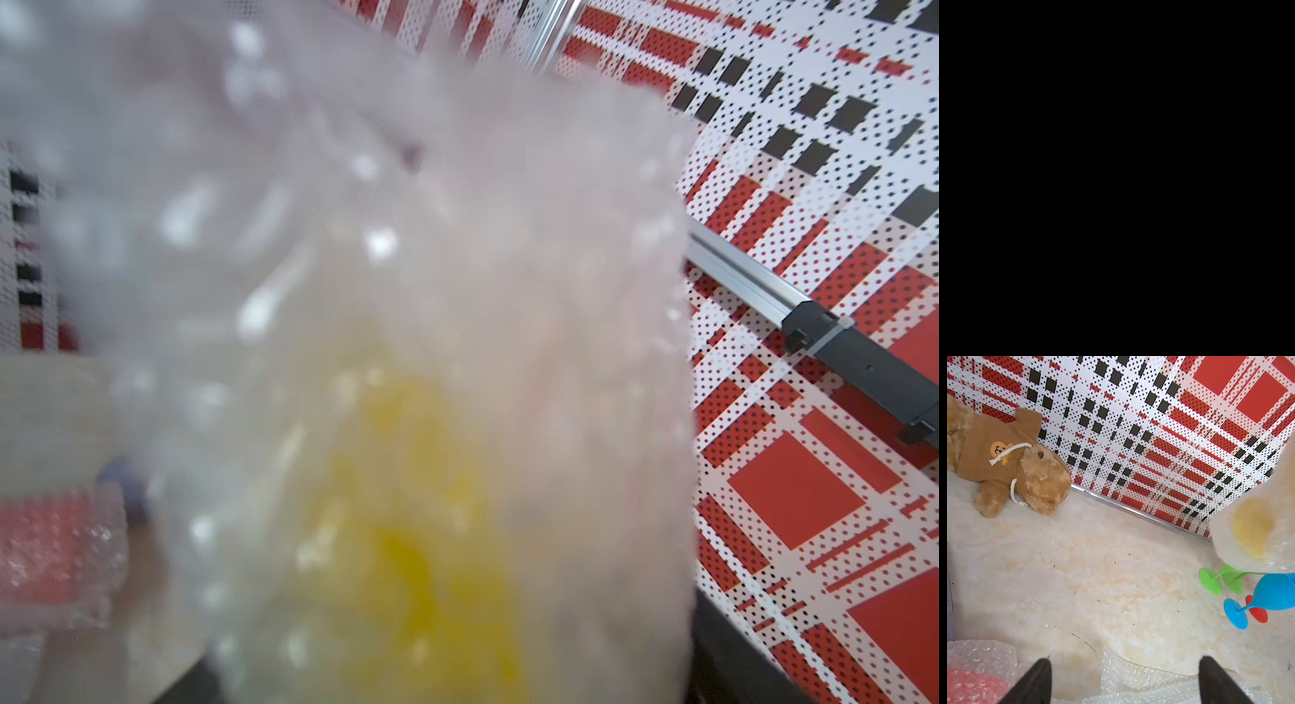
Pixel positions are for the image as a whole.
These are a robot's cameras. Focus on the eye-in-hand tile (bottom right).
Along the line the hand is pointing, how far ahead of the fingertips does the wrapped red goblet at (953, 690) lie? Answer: Around 0.055 m to go.
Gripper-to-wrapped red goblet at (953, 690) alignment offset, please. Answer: Shift 0.149 m left and 0.105 m down.
